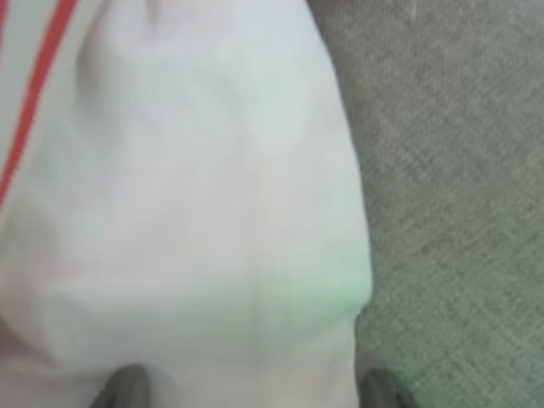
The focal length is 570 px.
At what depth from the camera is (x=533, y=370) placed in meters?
0.097

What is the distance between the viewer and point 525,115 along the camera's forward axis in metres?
0.118

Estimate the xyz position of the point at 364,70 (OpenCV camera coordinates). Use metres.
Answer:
(0.019, -0.027, 0.125)

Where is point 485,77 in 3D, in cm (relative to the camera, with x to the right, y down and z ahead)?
(4.3, -2.5, 12.2)

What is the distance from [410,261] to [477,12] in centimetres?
5.9

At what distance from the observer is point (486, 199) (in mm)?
111

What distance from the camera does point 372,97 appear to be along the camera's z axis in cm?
12.2

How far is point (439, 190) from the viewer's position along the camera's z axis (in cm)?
11.2

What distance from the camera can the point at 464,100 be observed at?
0.394 ft

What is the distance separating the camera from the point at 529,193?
11.1 cm

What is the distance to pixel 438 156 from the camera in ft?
0.378

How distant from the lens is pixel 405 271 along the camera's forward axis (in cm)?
10.6

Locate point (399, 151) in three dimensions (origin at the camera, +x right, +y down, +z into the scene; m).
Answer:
(0.025, -0.010, 0.116)
